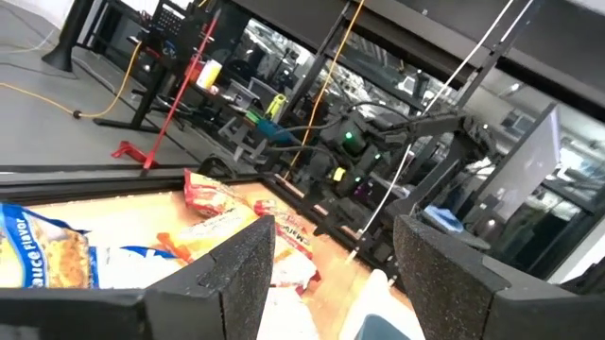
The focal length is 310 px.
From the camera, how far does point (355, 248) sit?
757 mm

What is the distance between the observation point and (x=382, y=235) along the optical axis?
0.761 metres

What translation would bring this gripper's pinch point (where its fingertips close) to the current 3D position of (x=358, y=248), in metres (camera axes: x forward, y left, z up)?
(0.648, -0.122, -0.169)

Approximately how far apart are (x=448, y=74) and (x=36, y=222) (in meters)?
3.335

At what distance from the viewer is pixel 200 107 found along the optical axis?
3.447 m

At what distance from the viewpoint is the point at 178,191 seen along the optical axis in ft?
1.772

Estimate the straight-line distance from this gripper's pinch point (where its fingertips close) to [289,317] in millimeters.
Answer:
276

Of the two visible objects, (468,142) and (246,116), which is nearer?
(468,142)

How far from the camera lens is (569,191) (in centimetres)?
326.4

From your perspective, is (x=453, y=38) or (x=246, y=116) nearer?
(x=246, y=116)

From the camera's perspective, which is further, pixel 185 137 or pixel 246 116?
pixel 185 137

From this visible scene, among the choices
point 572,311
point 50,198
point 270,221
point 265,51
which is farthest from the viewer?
point 265,51

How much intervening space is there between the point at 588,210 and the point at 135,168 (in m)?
4.263

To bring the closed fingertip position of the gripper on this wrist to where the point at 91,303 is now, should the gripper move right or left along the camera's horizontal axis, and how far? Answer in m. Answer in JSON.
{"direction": "left", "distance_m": 0.035}

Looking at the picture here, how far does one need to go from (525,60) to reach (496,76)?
43.8cm

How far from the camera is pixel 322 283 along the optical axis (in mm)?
551

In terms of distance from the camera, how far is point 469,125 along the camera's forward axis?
2.140 feet

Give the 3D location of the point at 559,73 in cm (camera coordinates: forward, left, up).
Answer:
(264.2, -221.7, 87.4)

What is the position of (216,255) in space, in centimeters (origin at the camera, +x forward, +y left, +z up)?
(7.3, 2.1, -2.0)

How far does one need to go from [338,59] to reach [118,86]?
240.8 centimetres

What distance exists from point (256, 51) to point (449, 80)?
213.0cm

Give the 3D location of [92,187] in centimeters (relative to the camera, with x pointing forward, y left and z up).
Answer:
(38.6, 27.1, -1.8)

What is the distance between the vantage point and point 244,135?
286.6cm

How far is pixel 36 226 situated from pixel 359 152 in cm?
48.1

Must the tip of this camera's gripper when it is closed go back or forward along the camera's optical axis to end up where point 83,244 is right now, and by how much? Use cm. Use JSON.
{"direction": "forward", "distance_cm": 15.1}

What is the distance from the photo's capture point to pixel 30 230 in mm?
222

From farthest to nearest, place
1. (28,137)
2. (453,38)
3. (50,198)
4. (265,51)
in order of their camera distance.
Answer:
(265,51), (453,38), (28,137), (50,198)
